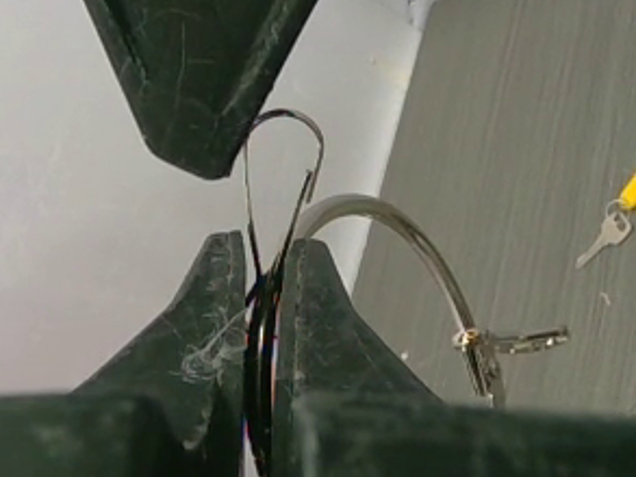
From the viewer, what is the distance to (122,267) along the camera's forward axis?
769mm

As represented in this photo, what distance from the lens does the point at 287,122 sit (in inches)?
33.89

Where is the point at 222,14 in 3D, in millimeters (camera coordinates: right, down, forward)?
(-12, -29, 108)

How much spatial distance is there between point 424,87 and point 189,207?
277 millimetres

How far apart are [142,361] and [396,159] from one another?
80.4 centimetres

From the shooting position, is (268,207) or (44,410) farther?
(268,207)

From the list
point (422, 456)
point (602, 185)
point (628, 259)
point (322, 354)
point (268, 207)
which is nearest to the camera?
point (422, 456)

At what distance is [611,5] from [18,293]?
555 millimetres

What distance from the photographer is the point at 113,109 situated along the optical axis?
2.504 ft

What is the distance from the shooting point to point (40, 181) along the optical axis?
0.73 m

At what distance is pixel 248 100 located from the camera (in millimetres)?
115

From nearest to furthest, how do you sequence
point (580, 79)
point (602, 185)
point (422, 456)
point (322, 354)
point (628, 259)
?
point (422, 456), point (322, 354), point (628, 259), point (602, 185), point (580, 79)

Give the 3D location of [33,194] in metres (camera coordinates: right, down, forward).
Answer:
(-0.247, -0.039, 0.726)

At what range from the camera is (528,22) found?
78.1 cm

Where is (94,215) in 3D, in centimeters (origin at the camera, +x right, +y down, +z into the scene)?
(-20.1, -2.1, 75.5)

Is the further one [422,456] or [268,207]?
[268,207]

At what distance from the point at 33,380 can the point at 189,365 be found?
2.252 ft

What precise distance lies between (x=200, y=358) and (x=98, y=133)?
27.51 inches

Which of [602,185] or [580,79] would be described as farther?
[580,79]

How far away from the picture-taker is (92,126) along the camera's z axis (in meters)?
0.75

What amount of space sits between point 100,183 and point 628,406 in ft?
1.53

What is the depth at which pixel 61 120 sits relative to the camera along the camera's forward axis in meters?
0.74

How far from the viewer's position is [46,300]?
0.73 meters
